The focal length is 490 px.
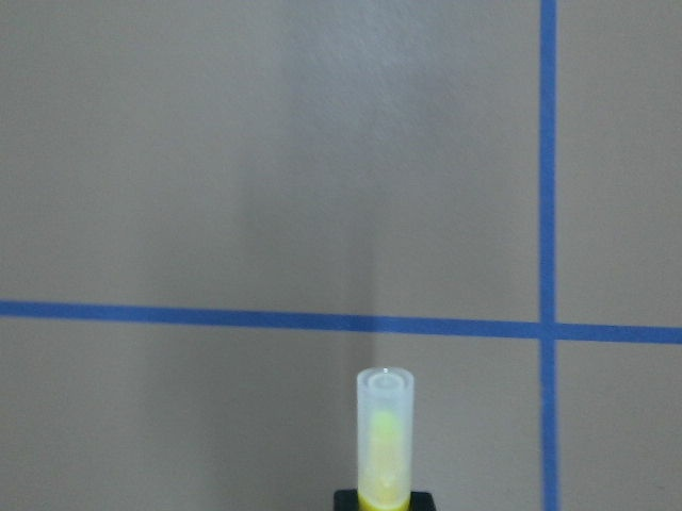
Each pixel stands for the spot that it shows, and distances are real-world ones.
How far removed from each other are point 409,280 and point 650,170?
0.543 ft

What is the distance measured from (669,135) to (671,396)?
16.2cm

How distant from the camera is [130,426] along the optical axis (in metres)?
0.313

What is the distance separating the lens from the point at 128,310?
317 millimetres

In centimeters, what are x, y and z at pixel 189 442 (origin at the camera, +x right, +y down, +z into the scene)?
(-9.6, 12.0, 31.1)

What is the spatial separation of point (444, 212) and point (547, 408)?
0.447ft

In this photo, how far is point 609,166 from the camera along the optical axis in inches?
12.13

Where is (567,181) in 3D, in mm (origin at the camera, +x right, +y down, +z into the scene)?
(142, -45, 309)

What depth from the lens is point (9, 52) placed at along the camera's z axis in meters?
0.329

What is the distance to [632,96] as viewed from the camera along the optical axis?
0.309 m

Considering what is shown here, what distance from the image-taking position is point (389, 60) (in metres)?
0.317

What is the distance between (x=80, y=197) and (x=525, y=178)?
28.8cm

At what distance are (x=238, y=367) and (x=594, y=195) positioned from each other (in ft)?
0.817

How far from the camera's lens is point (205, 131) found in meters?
0.321

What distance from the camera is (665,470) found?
11.69 inches

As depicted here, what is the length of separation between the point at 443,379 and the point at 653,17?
10.47 inches

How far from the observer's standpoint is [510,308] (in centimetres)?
30.6

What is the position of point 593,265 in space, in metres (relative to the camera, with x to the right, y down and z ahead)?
(0.157, 0.007, 0.305)
